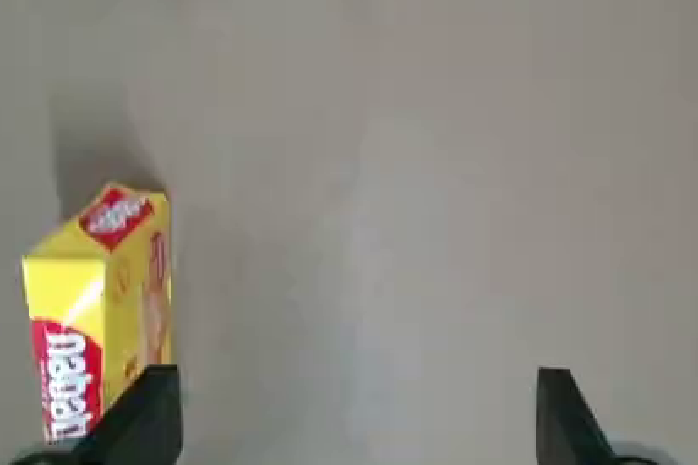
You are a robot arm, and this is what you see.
Point to the box. Answer: column 98, row 311
